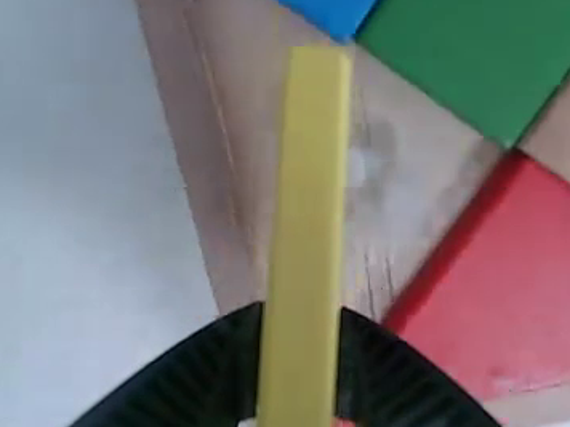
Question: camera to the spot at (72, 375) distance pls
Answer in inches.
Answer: 6.4 inches

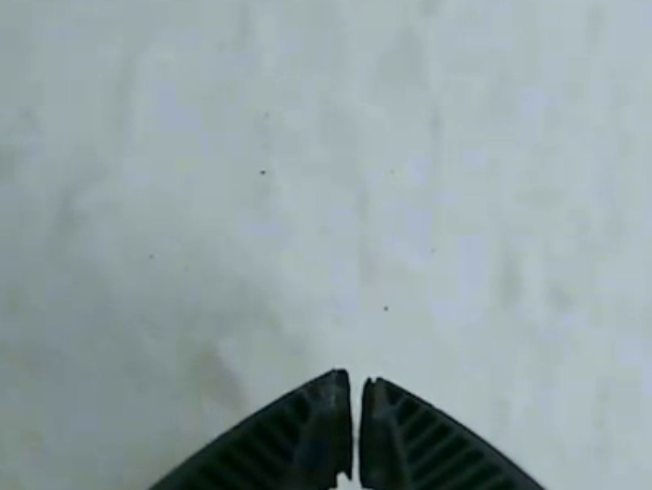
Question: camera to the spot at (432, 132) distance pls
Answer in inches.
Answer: 7.0 inches

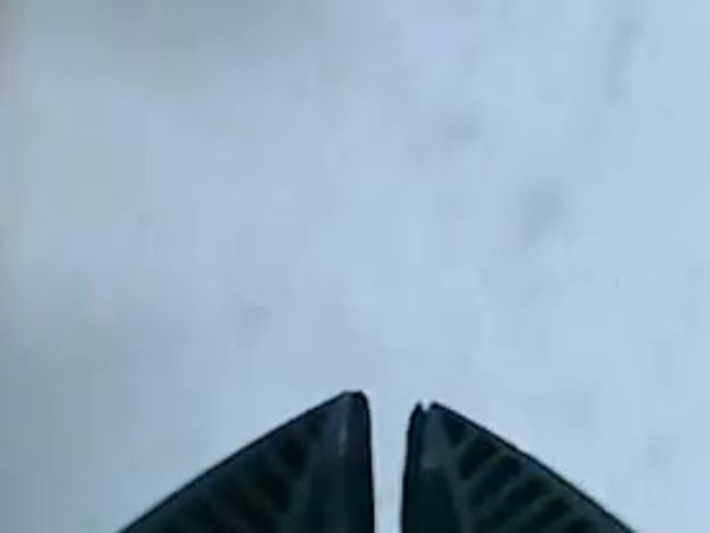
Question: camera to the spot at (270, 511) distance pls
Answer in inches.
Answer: 4.4 inches

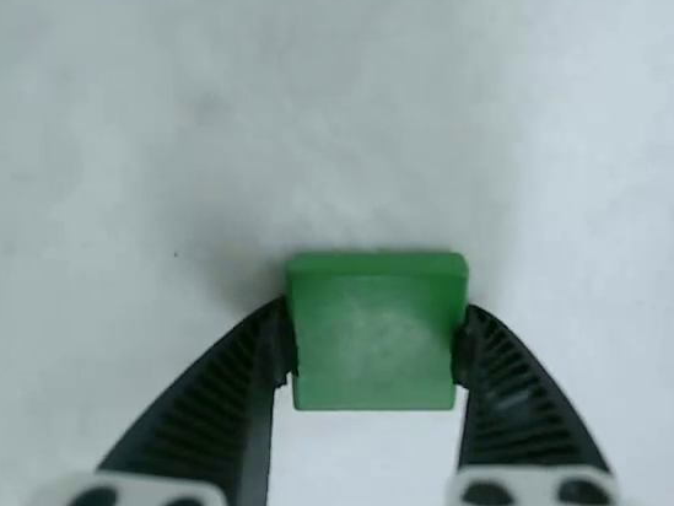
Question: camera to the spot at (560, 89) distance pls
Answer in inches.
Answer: 4.6 inches

